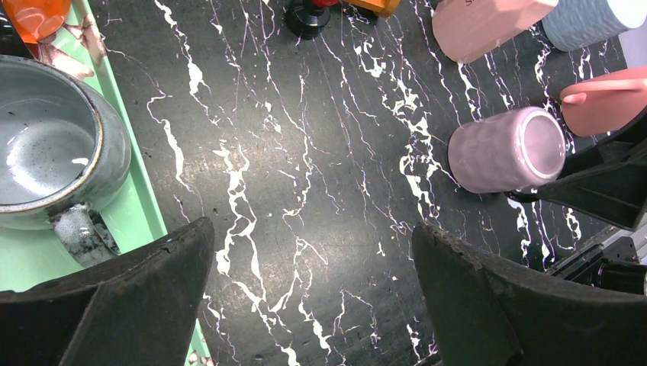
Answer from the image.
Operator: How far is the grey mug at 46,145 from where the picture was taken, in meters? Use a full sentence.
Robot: From the viewpoint of this photo, the grey mug at 46,145 is 0.231 m away.
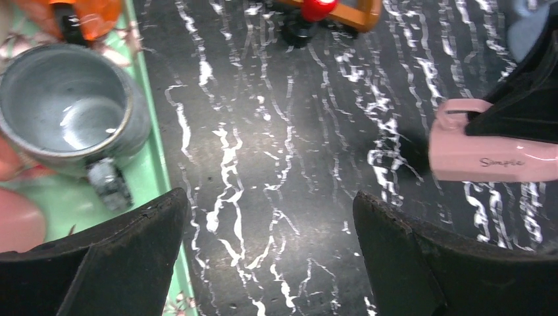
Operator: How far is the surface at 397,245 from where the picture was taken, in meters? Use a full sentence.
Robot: From the viewpoint of this photo, the surface at 397,245 is 0.096 m away.
